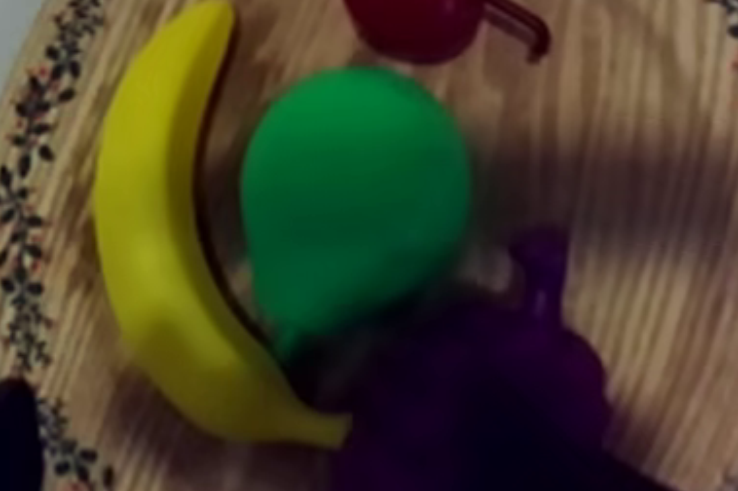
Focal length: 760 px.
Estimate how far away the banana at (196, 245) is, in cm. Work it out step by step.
Actual size: about 13.3 cm
Edge pixels: (141, 50), (251, 440)
Apparent size = sqrt((251 - 141)^2 + (440 - 50)^2) = 405 px
Distance = focal length * actual size / apparent size = 760 * 13.3 / 405 = 25.0 cm
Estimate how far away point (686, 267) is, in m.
0.21
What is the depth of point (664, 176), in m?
0.21
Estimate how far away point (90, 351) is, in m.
0.26
